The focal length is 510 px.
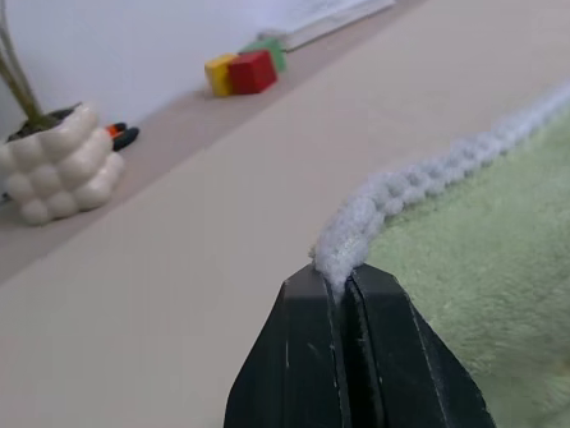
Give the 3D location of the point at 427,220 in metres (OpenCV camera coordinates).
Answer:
(0.031, 0.002, 0.110)

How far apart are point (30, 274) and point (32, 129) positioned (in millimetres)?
152

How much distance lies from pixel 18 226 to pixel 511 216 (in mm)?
487

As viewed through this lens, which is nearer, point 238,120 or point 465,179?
point 465,179

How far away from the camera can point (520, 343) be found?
11.0 centimetres

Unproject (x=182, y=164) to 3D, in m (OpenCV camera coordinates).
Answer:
(-0.099, -0.047, 0.488)

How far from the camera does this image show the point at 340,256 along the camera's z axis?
9.0 cm

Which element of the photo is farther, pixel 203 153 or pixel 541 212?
pixel 203 153

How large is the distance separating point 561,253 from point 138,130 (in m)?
0.550

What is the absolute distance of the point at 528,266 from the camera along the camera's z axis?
11.1 cm

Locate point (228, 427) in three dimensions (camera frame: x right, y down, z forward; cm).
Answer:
(-0.7, 2.7, 6.1)

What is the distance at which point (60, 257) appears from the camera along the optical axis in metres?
0.398

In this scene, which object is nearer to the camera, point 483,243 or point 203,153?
point 483,243

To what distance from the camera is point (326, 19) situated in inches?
28.60

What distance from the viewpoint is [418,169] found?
11.0 cm

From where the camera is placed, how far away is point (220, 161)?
46.3 cm

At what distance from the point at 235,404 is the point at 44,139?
43.5 centimetres

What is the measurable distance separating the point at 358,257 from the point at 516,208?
0.049m

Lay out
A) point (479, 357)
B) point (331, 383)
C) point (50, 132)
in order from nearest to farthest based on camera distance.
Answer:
point (331, 383) < point (479, 357) < point (50, 132)

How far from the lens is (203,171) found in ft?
1.496

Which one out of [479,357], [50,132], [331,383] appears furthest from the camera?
[50,132]

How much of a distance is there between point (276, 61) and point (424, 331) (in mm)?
611

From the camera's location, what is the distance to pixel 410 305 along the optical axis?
0.076 meters
